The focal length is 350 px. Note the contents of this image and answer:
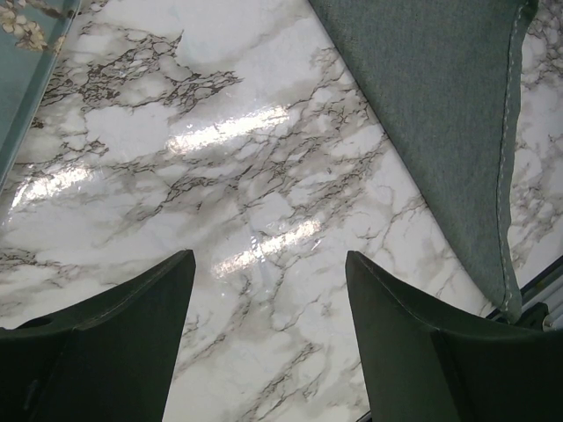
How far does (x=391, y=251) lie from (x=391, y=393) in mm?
311

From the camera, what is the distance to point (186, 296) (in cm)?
14.2

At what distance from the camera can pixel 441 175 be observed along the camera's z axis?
413mm

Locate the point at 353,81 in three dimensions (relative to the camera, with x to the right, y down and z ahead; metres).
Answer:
(0.070, -0.136, 0.348)

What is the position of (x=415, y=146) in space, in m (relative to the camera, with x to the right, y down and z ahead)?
(0.150, -0.078, 0.391)

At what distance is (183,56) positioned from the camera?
0.892 feet

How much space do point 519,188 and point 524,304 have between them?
0.596 ft

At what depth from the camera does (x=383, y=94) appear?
0.363 metres

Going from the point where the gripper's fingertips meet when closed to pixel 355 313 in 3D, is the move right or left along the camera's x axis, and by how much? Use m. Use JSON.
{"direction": "right", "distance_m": 0.034}

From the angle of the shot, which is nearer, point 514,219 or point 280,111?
point 280,111

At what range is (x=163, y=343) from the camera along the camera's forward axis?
11.2 cm

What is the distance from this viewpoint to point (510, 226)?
49.0 cm

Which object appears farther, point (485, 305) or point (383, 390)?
point (485, 305)

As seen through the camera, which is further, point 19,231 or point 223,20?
point 223,20

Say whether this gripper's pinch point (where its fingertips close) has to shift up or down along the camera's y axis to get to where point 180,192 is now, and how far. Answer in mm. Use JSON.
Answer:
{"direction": "up", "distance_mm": 37}

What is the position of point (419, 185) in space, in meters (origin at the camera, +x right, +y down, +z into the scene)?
(0.156, -0.035, 0.396)

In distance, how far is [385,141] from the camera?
0.373 metres

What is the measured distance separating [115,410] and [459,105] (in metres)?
0.464

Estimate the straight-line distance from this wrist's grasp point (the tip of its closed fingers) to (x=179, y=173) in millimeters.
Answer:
158

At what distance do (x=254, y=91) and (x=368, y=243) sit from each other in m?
0.194

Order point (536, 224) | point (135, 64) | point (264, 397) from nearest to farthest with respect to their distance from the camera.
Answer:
point (135, 64)
point (264, 397)
point (536, 224)

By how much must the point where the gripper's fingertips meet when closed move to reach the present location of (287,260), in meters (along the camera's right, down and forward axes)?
(0.010, 0.024, 0.178)

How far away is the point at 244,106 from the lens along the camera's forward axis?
0.976 ft

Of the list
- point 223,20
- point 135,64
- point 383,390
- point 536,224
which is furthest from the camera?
point 536,224

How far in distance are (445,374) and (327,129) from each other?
30.0 centimetres

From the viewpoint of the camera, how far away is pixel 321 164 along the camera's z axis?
337mm

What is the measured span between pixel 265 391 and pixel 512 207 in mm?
422
